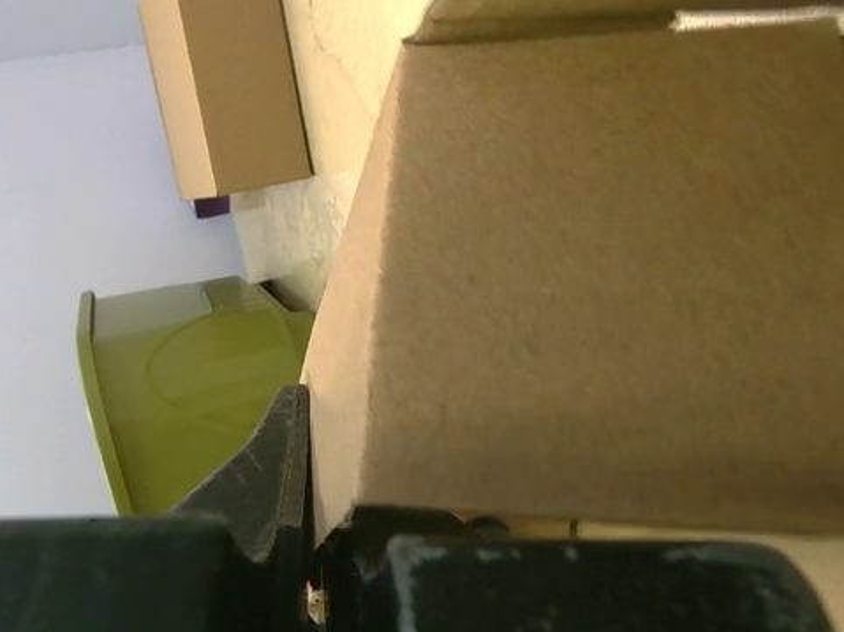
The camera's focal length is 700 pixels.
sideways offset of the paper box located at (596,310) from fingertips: right 3.0 centimeters
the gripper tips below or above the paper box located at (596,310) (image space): below
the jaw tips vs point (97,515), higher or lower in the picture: higher
